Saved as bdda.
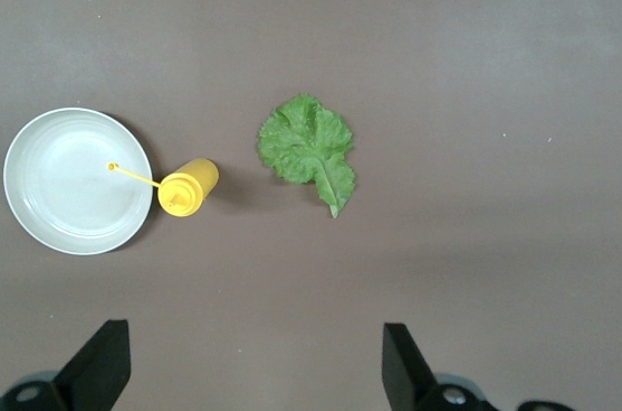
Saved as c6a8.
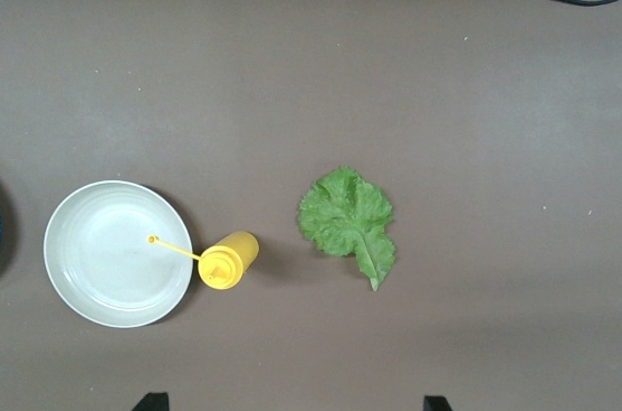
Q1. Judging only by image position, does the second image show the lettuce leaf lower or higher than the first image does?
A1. lower

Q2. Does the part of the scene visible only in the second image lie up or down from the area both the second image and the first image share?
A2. up

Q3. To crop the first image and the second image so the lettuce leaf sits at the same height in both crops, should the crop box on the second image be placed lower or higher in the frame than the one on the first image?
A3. lower

